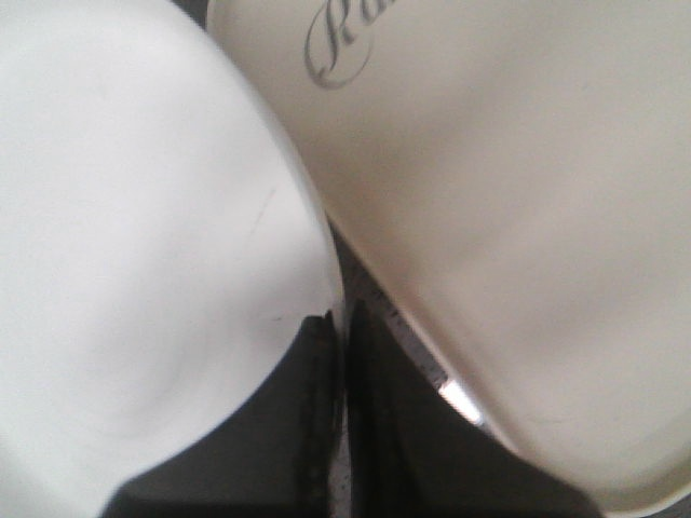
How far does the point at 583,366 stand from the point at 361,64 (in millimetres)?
143

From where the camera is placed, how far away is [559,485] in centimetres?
6.2

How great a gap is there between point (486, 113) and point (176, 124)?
11.5 centimetres

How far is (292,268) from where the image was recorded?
0.493 feet

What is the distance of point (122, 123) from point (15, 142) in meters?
0.038

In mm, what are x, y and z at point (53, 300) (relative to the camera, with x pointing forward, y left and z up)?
(173, 95, -21)

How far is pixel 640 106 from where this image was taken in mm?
188

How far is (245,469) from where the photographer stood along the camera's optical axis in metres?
0.063

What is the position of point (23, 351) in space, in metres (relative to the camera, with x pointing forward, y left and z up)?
(0.179, 0.108, -0.039)

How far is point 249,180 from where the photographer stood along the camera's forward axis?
0.491 feet

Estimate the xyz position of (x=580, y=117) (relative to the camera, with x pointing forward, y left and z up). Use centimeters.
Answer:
(19.3, -8.5, 4.3)

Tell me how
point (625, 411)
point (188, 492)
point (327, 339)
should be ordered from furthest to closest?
point (625, 411)
point (327, 339)
point (188, 492)

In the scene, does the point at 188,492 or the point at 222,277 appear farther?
the point at 222,277

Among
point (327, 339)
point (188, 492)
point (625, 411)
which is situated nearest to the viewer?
point (188, 492)

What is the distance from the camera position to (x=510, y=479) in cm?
6.2

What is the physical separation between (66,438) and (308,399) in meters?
0.138

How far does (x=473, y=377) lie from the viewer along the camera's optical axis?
201 mm

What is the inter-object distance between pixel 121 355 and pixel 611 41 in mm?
199

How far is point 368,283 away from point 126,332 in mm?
92

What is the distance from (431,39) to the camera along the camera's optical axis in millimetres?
206

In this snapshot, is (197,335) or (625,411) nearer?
(197,335)

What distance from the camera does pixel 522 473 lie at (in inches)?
2.53

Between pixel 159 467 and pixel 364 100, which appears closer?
pixel 159 467
